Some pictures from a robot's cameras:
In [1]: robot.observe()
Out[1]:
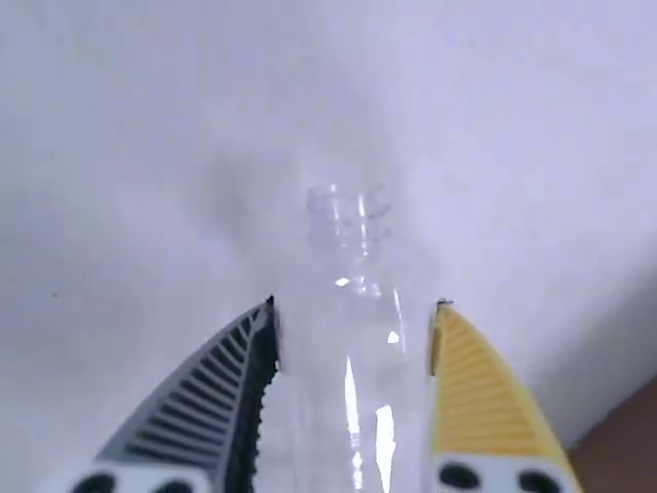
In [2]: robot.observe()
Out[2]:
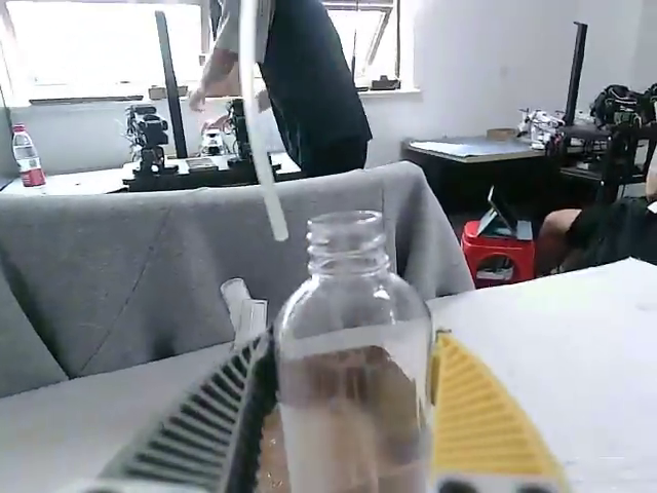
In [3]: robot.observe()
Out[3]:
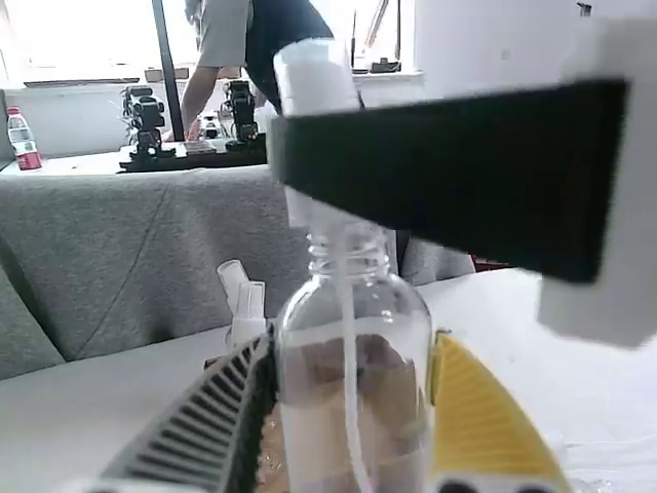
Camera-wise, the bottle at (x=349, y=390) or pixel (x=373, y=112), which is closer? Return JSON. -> {"value": "pixel (x=373, y=112)"}
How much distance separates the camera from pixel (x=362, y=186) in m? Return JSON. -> {"value_m": 0.076}
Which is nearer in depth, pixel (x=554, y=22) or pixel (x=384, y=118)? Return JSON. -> {"value": "pixel (x=384, y=118)"}
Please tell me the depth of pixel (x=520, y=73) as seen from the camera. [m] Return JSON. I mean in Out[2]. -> {"value_m": 2.581}
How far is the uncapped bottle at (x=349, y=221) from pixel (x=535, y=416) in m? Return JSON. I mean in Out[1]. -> {"value_m": 0.076}
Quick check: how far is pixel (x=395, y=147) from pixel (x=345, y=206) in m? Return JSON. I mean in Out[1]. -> {"value_m": 0.024}
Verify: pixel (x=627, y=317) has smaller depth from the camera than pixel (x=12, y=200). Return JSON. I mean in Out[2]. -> {"value": false}
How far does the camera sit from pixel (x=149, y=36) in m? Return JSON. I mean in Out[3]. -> {"value_m": 2.026}
